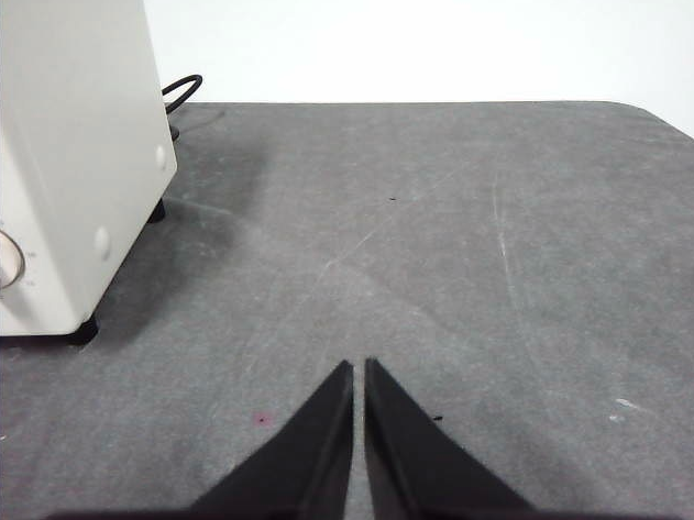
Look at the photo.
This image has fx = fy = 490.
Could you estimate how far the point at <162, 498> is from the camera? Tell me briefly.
The z-distance from the camera to the point at <162, 498> is 21.4 centimetres.

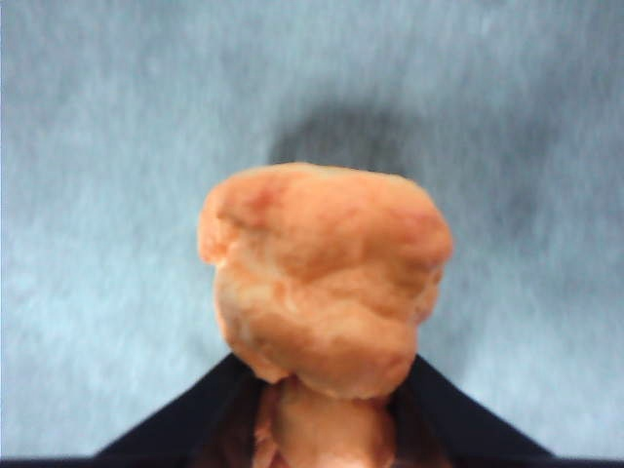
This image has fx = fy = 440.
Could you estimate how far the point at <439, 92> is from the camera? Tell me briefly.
The z-distance from the camera to the point at <439, 92> is 11.1 centimetres.

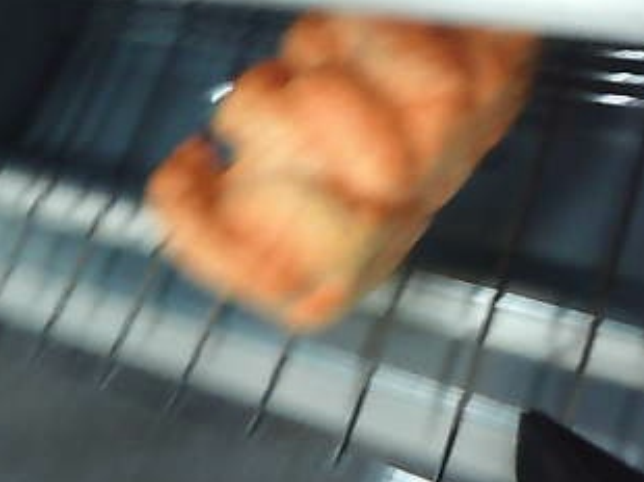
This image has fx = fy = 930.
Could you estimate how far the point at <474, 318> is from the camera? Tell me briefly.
The z-distance from the camera to the point at <474, 318> is 26.8 centimetres.

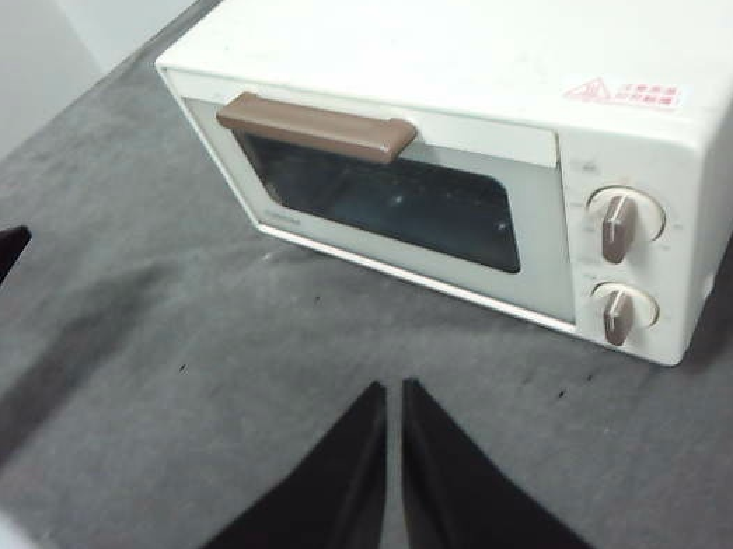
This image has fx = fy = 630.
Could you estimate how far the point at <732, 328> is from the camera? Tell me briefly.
The z-distance from the camera to the point at <732, 328> is 40.7 centimetres.

